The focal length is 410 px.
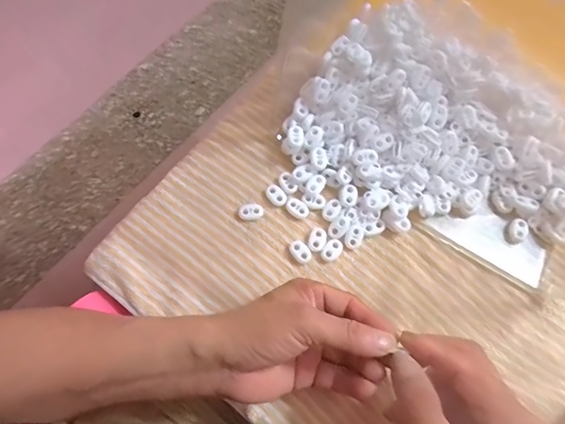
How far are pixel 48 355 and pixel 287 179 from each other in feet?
0.797

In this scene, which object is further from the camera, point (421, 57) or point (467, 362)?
point (421, 57)

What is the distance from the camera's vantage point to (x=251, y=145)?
1.331ft

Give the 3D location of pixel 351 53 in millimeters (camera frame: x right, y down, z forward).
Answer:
(63, -144, 380)

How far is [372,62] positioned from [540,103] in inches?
5.86

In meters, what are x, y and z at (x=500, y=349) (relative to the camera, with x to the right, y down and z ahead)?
(0.182, 0.115, 0.359)

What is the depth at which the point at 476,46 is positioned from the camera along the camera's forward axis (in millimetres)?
384

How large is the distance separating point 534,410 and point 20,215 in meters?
0.941

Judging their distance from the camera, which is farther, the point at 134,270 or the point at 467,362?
the point at 134,270

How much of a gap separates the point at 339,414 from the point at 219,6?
1107mm

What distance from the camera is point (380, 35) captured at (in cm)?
38.8

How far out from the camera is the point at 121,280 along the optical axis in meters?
0.357

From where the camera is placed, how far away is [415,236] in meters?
0.386

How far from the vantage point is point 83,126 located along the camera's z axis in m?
0.933

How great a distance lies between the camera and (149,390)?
0.287 metres

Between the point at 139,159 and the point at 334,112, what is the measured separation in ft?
2.117

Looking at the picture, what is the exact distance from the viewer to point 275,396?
302 mm

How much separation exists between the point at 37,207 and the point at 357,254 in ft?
2.582

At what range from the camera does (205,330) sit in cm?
28.1

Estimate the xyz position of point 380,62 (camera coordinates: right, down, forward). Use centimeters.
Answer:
(9.1, -14.0, 39.3)

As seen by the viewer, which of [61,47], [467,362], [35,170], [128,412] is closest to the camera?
[467,362]

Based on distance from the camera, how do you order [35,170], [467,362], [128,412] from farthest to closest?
[35,170]
[128,412]
[467,362]
